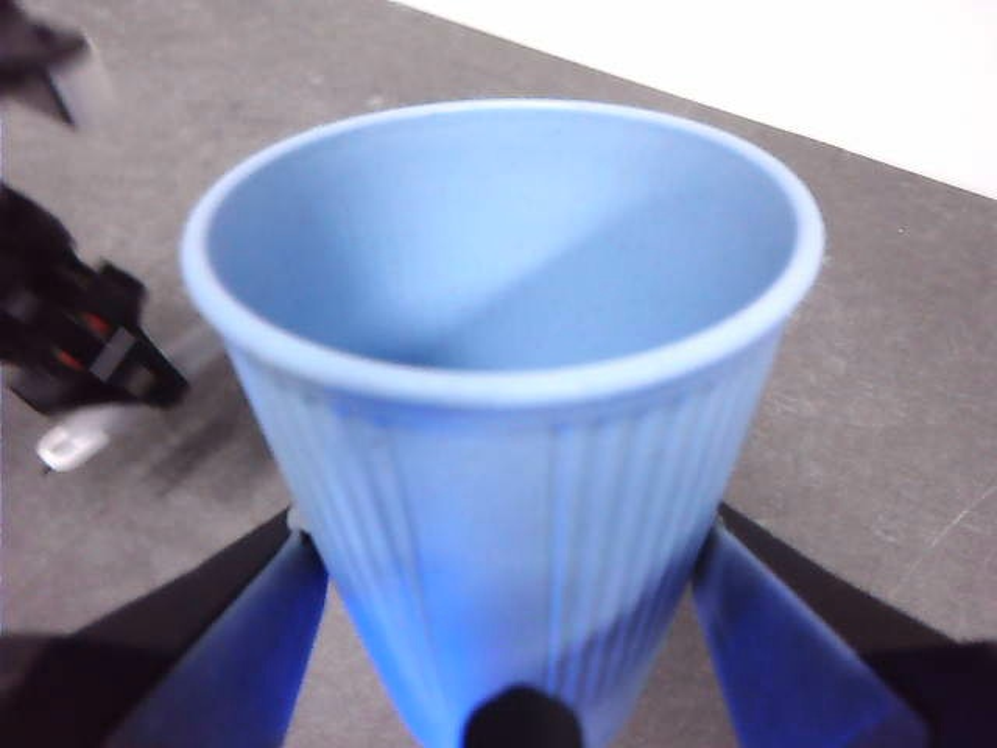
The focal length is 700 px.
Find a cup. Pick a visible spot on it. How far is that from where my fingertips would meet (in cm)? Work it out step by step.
Where the fingertips would meet: pixel (510, 507), depth ≈ 13.4 cm
Cup: pixel (500, 315), depth ≈ 13.4 cm
Ahead = object depth - fingertip depth = 13.4 - 13.4 = 0.0 cm
Right of the fingertips ≈ -0.2 cm
Down from the fingertips ≈ -3.7 cm
Distance = √(ahead² + right² + down²) = √(0.0² + (-0.2)² + (-3.7)²) = 3.7 cm
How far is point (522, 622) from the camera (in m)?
0.09
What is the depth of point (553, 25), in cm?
70.8
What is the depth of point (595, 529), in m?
0.07
